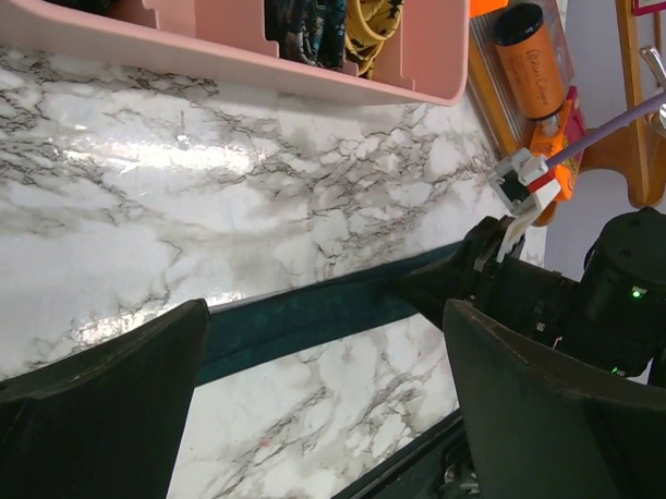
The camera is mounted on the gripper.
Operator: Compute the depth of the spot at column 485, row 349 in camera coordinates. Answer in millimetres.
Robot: 105
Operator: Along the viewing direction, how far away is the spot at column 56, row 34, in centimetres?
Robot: 16.2
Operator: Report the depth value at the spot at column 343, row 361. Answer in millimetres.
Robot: 394
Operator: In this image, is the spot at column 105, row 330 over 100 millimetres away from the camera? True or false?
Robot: true
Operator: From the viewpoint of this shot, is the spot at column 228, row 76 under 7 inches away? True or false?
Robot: false
